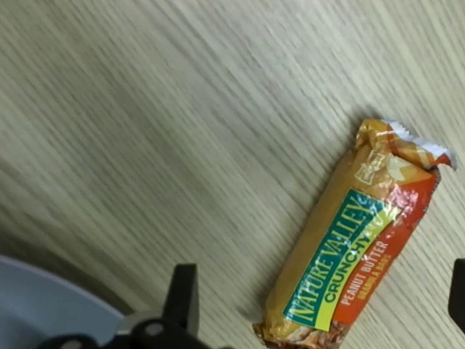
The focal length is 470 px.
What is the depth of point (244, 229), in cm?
22.2
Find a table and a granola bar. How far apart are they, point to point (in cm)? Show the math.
Table: pixel (129, 129), depth: about 19.5 cm
Granola bar: pixel (348, 251), depth: about 20.5 cm
Gap in the image plane: about 10.6 cm
Depth gap = 20.5 - 19.5 = 1.0 cm
Distance = sqrt(gap in the image plane^2 + depth gap^2) = sqrt(10.6^2 + 1.0^2) = 10.6 cm
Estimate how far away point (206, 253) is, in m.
0.22
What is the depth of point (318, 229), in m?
0.21
